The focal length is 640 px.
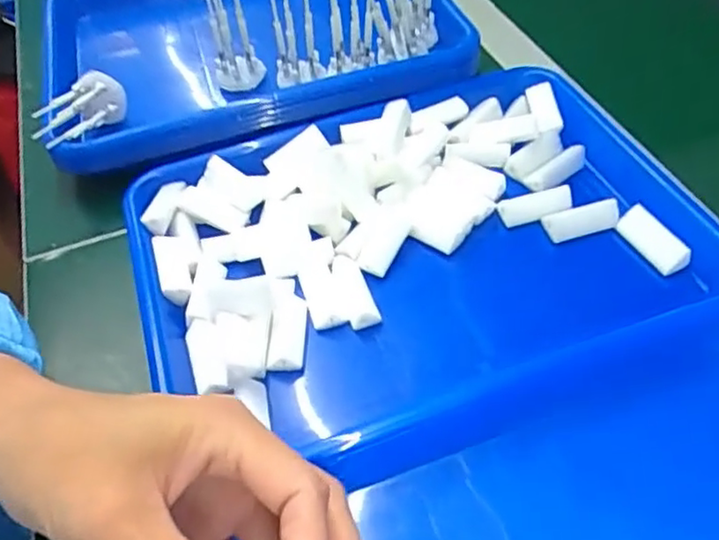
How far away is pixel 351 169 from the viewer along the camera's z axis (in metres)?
0.42

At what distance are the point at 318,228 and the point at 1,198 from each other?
87.0cm

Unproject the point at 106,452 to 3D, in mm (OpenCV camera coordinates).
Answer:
(-83, 60, 209)

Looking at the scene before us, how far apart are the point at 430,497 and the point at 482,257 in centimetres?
15.7

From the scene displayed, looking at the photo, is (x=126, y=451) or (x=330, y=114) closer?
(x=126, y=451)

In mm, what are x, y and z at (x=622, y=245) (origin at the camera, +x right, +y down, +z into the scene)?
(164, -15, 395)

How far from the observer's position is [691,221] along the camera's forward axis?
0.37m

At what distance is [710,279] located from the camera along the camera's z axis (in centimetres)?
36.0

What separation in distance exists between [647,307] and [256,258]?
8.94 inches

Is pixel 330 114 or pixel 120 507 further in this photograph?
pixel 330 114

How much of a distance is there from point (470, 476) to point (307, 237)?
0.17 m

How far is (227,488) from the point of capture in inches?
9.59

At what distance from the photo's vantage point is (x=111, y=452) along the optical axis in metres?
0.21

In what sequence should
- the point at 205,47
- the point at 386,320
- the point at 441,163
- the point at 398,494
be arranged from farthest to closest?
the point at 205,47 → the point at 441,163 → the point at 386,320 → the point at 398,494

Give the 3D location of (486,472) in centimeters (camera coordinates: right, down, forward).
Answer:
(6.4, 10.1, 31.8)

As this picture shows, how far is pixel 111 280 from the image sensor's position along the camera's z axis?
0.45m

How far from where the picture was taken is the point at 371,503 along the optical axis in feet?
0.99

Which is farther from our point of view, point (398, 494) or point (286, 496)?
point (398, 494)

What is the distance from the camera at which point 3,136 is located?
109.9 cm

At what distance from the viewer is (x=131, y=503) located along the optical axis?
202 mm

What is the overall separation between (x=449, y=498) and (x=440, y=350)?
0.08 metres

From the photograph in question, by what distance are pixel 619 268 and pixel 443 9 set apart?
0.26m

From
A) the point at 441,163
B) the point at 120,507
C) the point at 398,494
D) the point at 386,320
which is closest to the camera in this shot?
the point at 120,507
